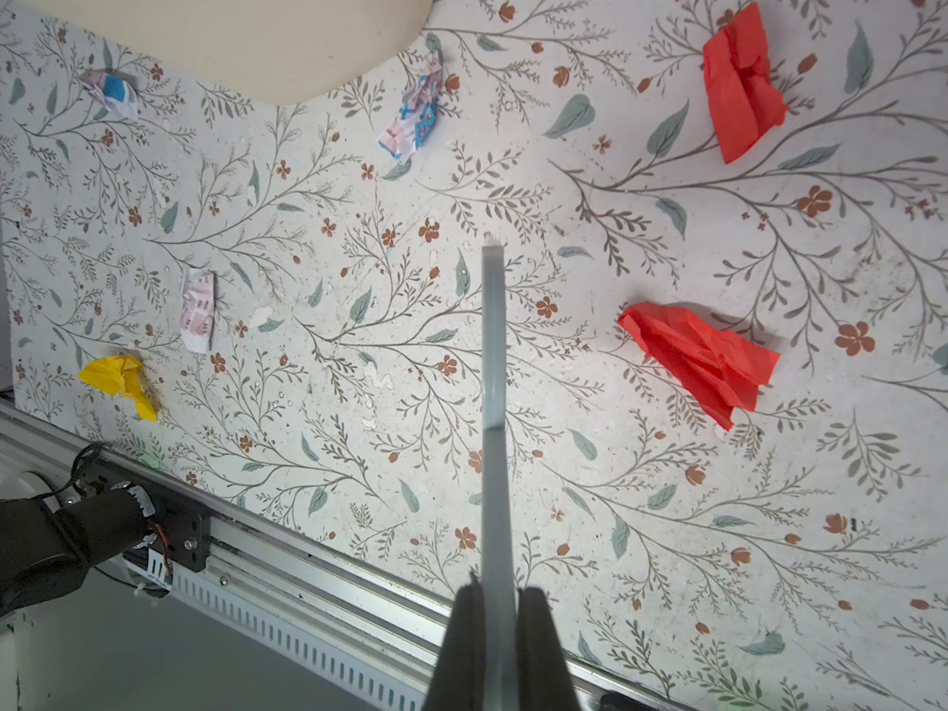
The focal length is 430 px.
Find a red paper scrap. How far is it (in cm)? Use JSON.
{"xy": [718, 365], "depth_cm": 26.3}
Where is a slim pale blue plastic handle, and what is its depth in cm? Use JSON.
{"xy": [501, 705], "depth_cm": 7.1}
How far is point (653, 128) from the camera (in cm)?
26.3
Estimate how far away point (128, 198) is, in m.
0.43
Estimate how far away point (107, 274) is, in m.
0.45
